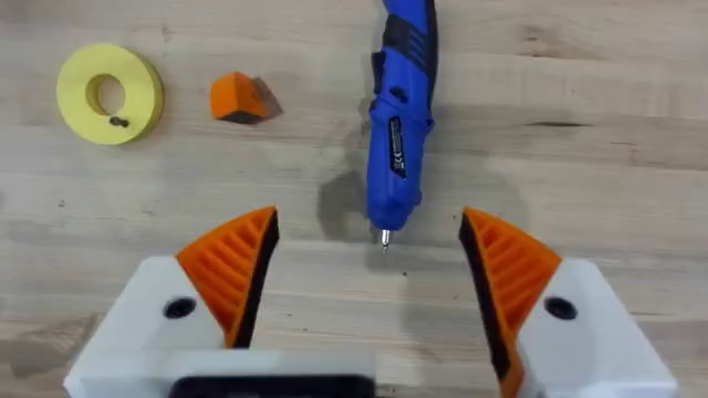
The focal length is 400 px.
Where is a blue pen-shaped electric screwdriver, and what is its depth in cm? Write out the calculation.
Pixel: (404, 62)
Opposite edges: (371, 124), (433, 127)
Span in the image = sqrt((433 - 371)^2 + (127 - 124)^2) = 62 px
Real span: about 5.3 cm
Distance = focal length * real span / span in the image = 400 * 5.3 / 62 = 34.2 cm
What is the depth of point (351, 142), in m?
0.374
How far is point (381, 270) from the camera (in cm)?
38.8
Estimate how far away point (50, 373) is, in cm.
41.1
